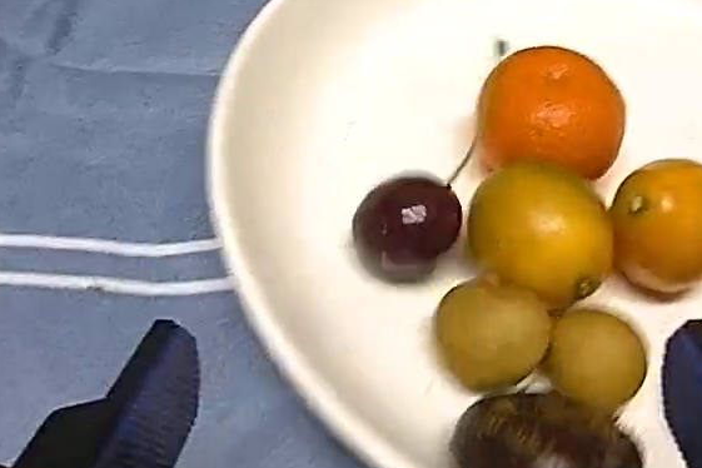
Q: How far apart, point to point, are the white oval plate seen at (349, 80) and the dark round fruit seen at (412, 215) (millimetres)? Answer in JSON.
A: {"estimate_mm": 76}
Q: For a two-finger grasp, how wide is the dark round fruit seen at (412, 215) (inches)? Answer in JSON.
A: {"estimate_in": 1.0}
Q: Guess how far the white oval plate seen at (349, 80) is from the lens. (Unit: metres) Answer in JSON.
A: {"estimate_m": 0.252}
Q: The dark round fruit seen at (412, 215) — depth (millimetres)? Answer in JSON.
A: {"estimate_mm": 190}
